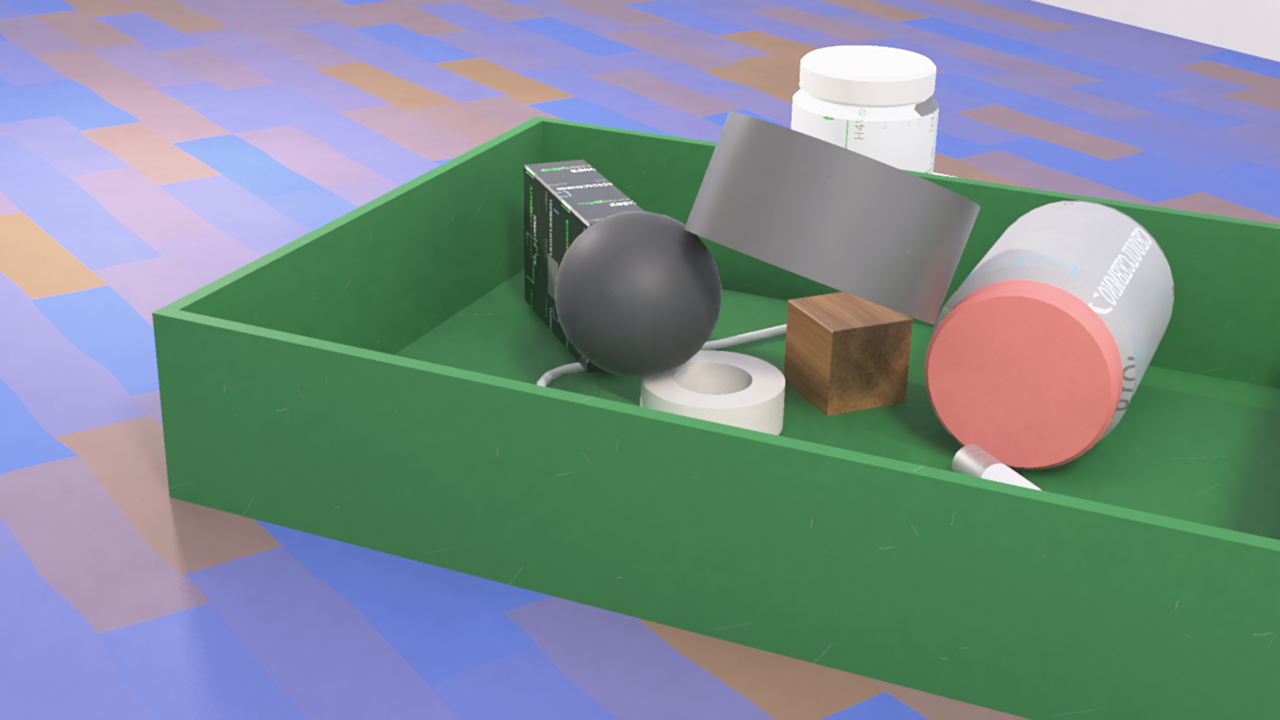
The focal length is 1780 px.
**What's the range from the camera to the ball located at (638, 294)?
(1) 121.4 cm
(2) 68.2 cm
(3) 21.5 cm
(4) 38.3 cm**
(2) 68.2 cm

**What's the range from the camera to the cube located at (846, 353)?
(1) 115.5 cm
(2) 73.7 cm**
(2) 73.7 cm

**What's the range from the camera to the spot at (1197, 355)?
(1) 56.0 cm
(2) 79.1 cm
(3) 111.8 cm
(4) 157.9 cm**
(2) 79.1 cm

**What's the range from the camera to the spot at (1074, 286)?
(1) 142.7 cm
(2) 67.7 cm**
(2) 67.7 cm

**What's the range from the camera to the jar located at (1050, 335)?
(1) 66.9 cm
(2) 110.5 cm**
(1) 66.9 cm

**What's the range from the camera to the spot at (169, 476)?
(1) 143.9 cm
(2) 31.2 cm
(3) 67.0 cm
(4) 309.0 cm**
(3) 67.0 cm

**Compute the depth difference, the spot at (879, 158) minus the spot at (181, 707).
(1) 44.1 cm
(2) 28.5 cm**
(2) 28.5 cm

